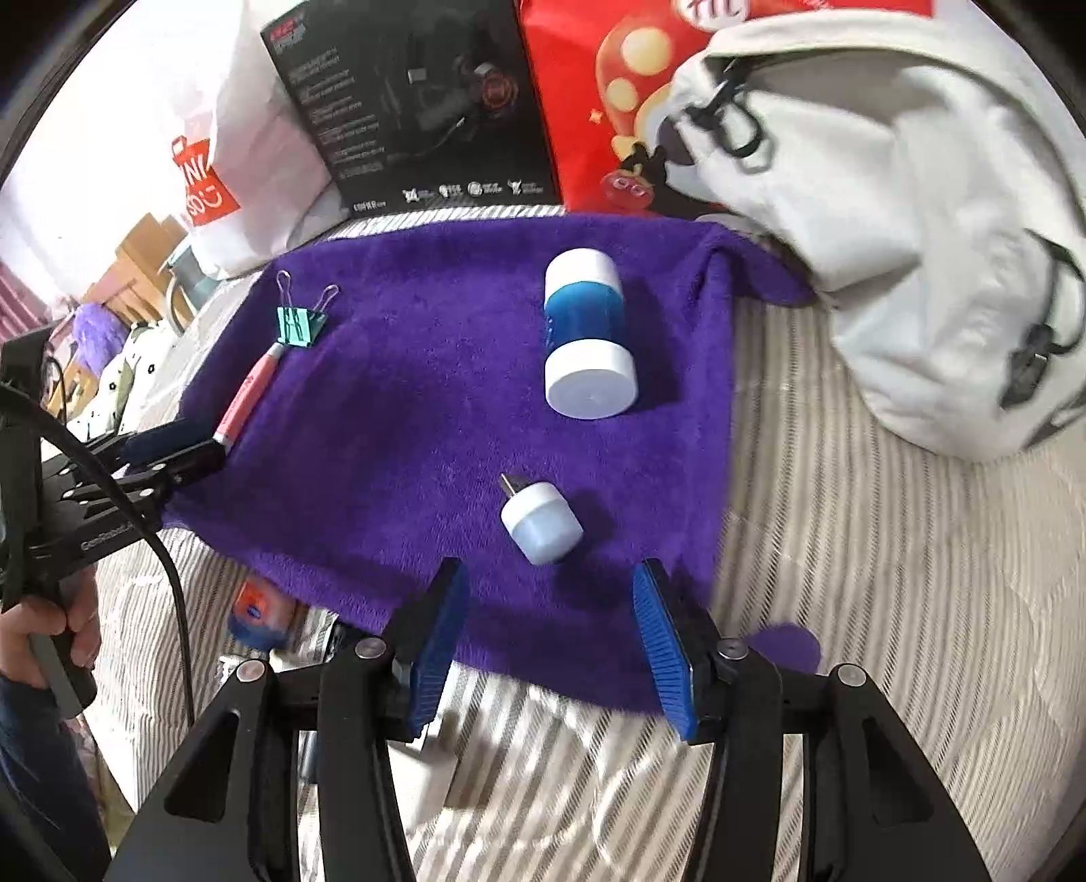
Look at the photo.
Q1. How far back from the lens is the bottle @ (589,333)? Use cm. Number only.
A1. 15.5

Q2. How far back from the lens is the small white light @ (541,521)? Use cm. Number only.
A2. 13.9

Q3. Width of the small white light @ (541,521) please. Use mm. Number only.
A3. 23

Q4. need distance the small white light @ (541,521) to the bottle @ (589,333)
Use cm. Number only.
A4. 7.3

